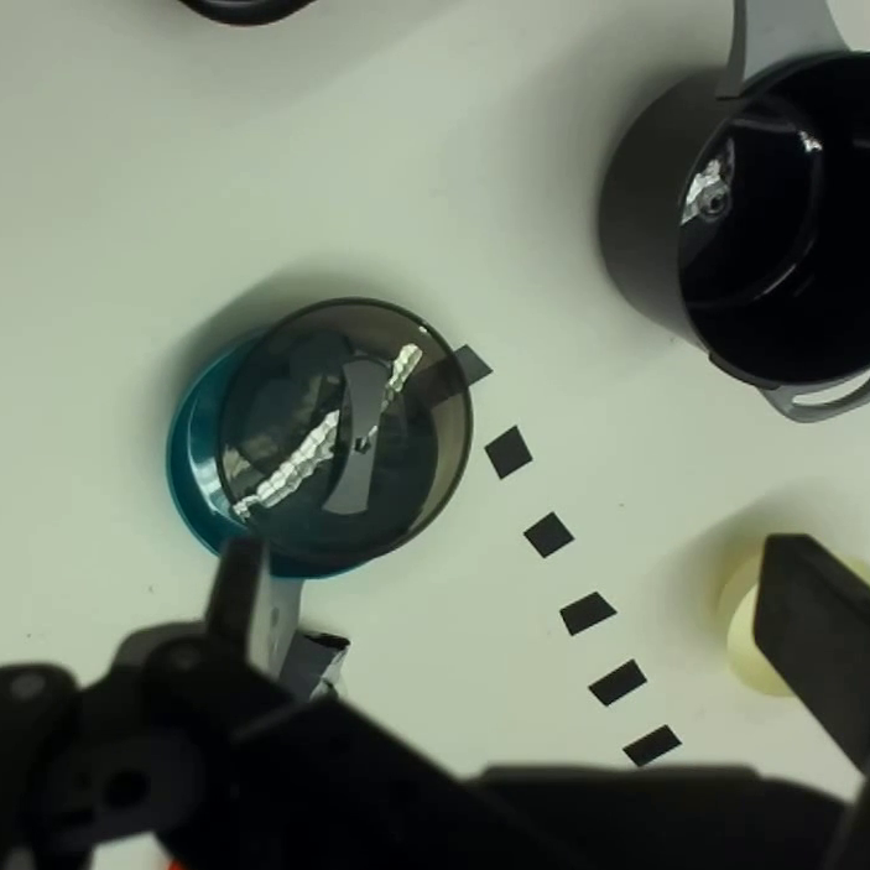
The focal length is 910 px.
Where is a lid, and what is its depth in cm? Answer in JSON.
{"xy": [348, 404], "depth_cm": 36.9}
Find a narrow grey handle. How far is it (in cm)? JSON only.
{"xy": [816, 412], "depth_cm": 37.3}
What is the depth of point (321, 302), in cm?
36.4
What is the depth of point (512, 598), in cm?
45.1
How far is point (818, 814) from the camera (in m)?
0.09
